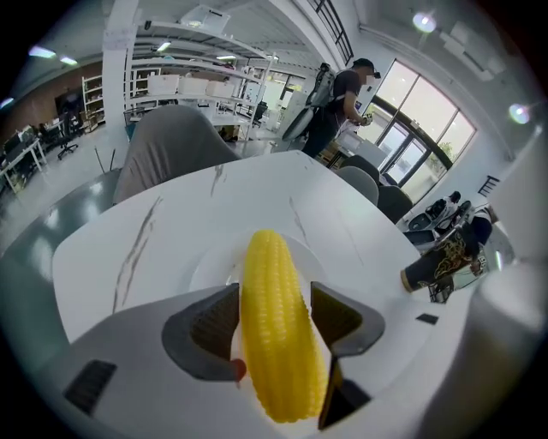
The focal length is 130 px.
1. Determine the distance from the surface at (271,145) to the surface at (275,155). Round it.
Approximately 115 inches.
2. How far back from the lens is the surface at (271,145)? Round it.
Approximately 111 inches.
3. What distance is the surface at (346,133) from the camera at? Round it.
Approximately 60 inches.
4. depth check: the surface at (166,225) vs the surface at (244,191), which is farther
The surface at (244,191).
5. In terms of distance to the camera, which is greater: the surface at (386,227) or the surface at (257,153)?
The surface at (257,153).
6. Quick check: how far is the surface at (166,225) from the surface at (244,191)? Round it.
Approximately 5 inches.
7. Depth of the surface at (275,155) from the viewer? Round it.
Approximately 14 inches.
8. how far is it the surface at (346,133) to the surface at (257,153)
Round it.
Approximately 60 inches.
